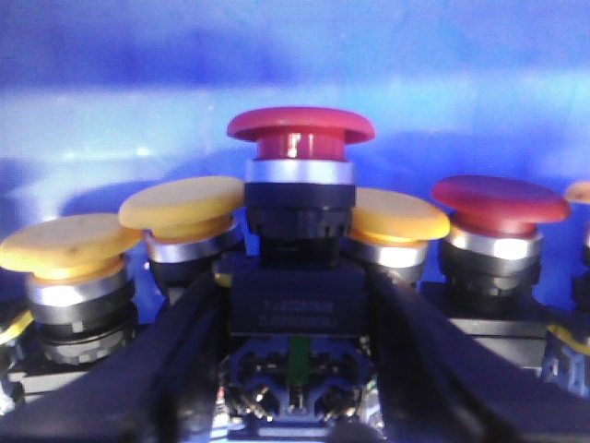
Give me the range from the camera to the glossy red button located at (300, 139). A rough figure will do. Say it as you would aloud.
Answer:
Ten centimetres
Distance of the spot at pixel (90, 168) from camera < 20 centimetres? Return a boolean.
Answer:
True
Let me check the distance from the spot at pixel (40, 65) to the glossy red button located at (300, 139). A rough figure will do. Say it as you would aloud.
Answer:
Nine centimetres
Camera distance of the spot at pixel (565, 349)? A rough figure will do. Say it as you would aloud.
Answer:
Thirteen centimetres
How far does the spot at pixel (421, 258) sit from the spot at pixel (476, 272)? A rough figure will do. Say it as you would aloud.
Answer:
Two centimetres
